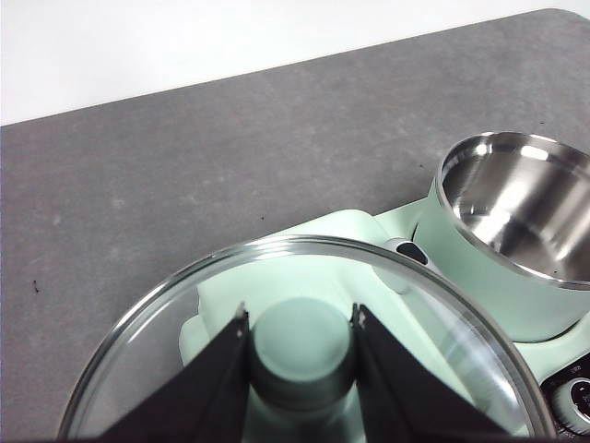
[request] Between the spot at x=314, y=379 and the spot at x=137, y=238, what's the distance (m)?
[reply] 0.390 m
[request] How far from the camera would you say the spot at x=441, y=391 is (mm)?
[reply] 77 mm
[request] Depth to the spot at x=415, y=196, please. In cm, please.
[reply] 51.2 cm
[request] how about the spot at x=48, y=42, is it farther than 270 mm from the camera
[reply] yes
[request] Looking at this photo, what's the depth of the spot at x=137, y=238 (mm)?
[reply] 447 mm
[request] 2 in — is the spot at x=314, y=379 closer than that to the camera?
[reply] no
